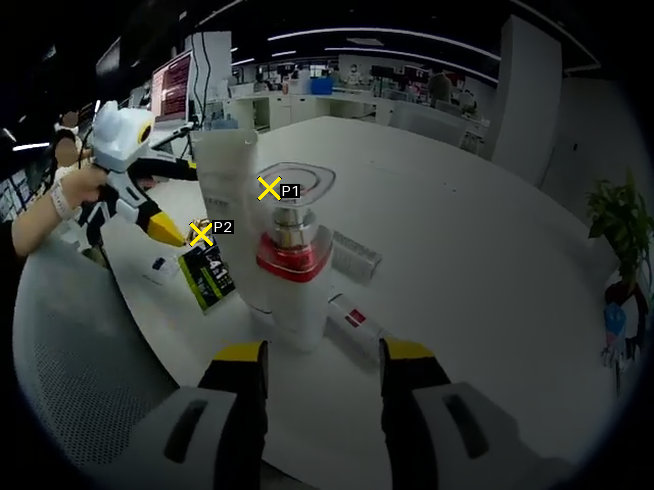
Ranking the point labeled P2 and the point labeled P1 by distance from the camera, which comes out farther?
The point labeled P2 is farther.

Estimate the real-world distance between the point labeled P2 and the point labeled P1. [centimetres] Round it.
Somewhere around 28 cm.

